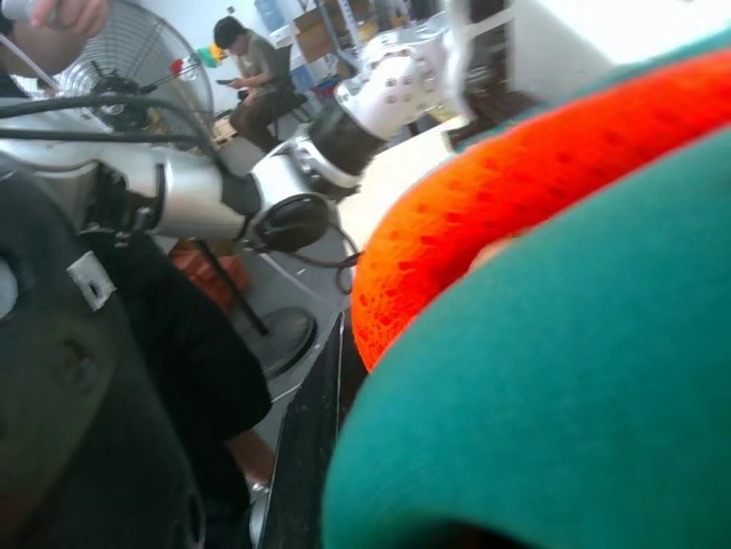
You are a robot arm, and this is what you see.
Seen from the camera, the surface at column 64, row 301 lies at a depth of 0.212 m.
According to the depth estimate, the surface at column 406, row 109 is 0.327 m from the camera.
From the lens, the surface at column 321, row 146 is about 0.353 m away.
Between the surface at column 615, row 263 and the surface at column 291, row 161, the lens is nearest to the surface at column 615, row 263.
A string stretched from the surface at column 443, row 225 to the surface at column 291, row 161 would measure 0.316 m.
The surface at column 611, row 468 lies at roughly 0.049 m from the camera.
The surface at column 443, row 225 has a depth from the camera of 0.065 m.
